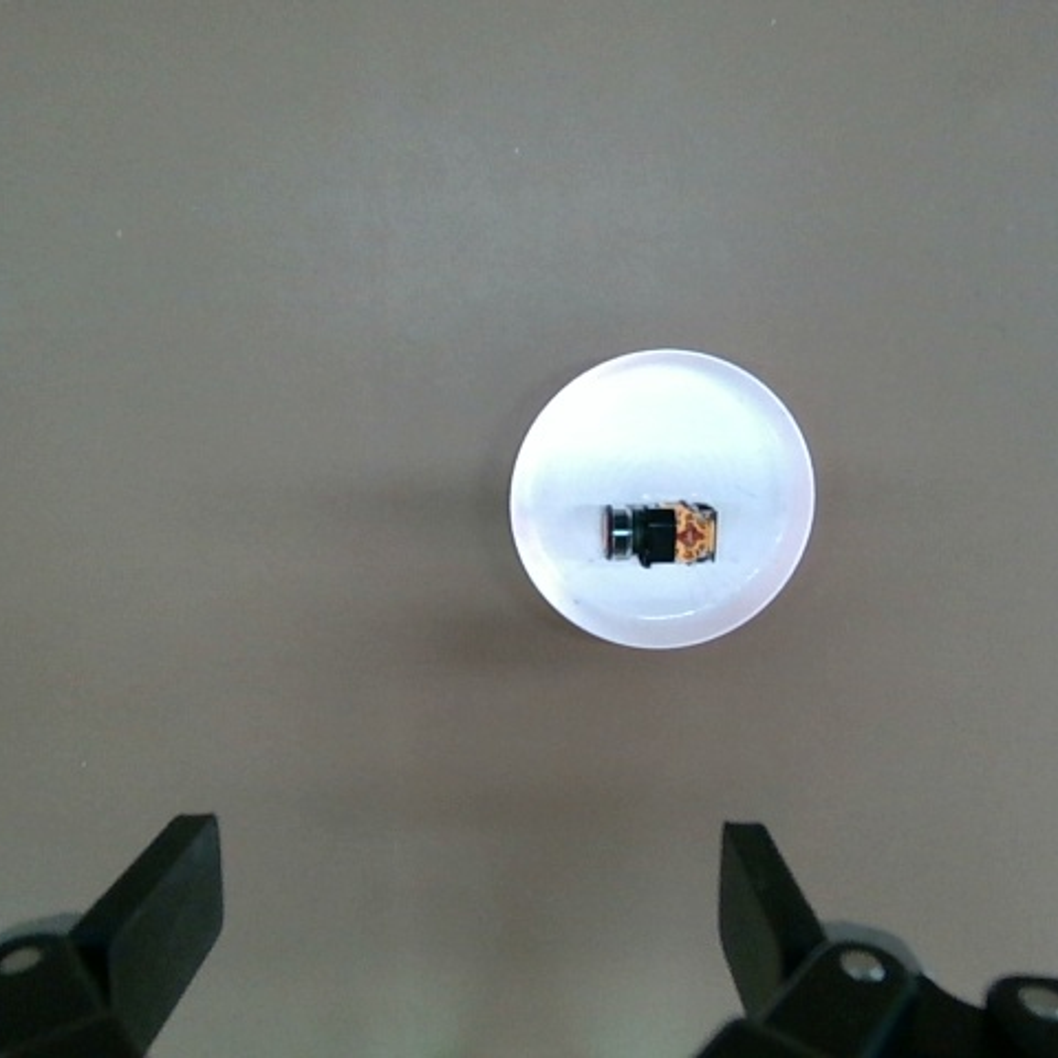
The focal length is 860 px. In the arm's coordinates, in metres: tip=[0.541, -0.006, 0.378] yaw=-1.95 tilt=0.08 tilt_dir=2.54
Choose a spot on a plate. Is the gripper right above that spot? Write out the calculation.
Plate: pixel (657, 428)
Going straight down, the gripper lands at: (520, 515)
Gap right in the picture ≈ 0.085 m
Gap up in the picture ≈ 0.052 m
Picture right, in the arm's axes = (cos(yaw), sin(yaw)) = (cos(-1.95), sin(-1.95)) = (-0.370, -0.929)
Picture up, in the arm's axes = (-sin(yaw), cos(yaw)) = (0.929, -0.370)
Move = gap right × picture right + gap up × picture up = 0.085 × (-0.370, -0.929) + 0.052 × (0.929, -0.370) = (0.017, -0.098) m
Goal = tip + move = (0.541, -0.006) + (0.017, -0.098) = (0.558, -0.104) m
Distance to move = √(0.017² + (-0.098)²) = 0.099 m
Lined up (within 0.02 m)? 0.099 ≥ 0.02, so no
